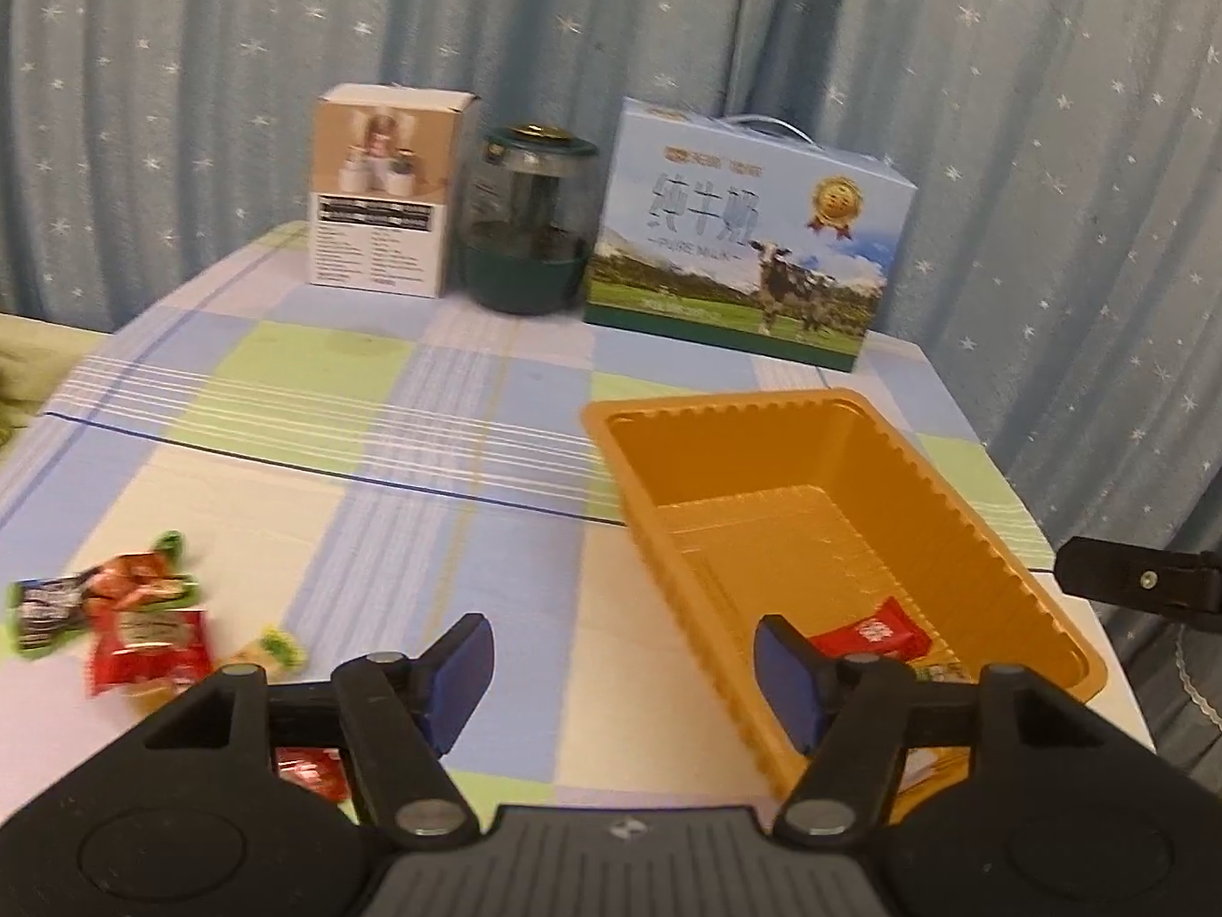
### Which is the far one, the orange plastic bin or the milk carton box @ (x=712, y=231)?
The milk carton box.

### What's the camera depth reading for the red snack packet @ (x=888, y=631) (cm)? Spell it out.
Thirty-three centimetres.

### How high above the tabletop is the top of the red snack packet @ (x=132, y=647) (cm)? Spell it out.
Three centimetres.

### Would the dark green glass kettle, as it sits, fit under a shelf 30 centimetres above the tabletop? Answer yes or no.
Yes.

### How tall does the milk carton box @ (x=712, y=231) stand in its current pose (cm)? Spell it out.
Twenty centimetres.

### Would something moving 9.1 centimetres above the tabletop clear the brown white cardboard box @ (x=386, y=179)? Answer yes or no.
No.

